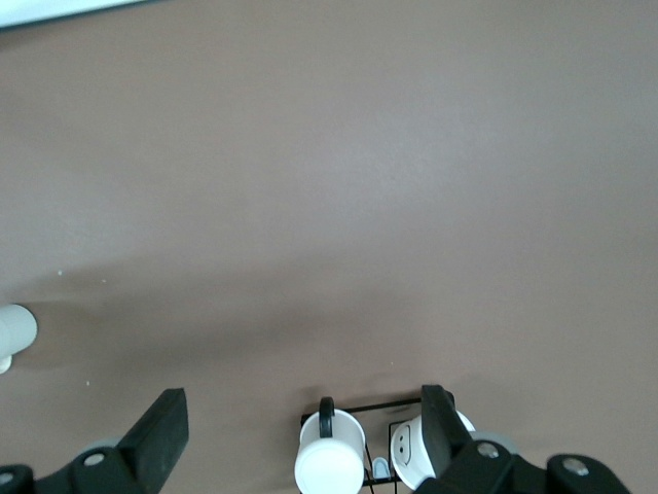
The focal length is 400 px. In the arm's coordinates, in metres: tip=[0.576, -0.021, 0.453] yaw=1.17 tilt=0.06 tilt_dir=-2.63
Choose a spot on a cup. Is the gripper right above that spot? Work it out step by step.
Cup: pixel (332, 437)
Spot straight below the gripper: (336, 263)
Error right in the picture ≈ -0.003 m
Error up in the picture ≈ -0.205 m
Picture right, in the arm's axes = (cos(yaw), sin(yaw)) = (cos(1.17), sin(1.17)) = (0.390, 0.921)
Picture up, in the arm's axes = (-sin(yaw), cos(yaw)) = (-0.921, 0.390)
Move = error right × picture right + error up × picture up = -0.003 × (0.390, 0.921) + (-0.205) × (-0.921, 0.390) = (0.188, -0.083) m
Goal = tip + move = (0.576, -0.021) + (0.188, -0.083) = (0.764, -0.104) m
Length of the move = √(0.188² + (-0.083)²) = 0.206 m
Lined up (within 0.02 m)? 0.206 ≥ 0.02, so no
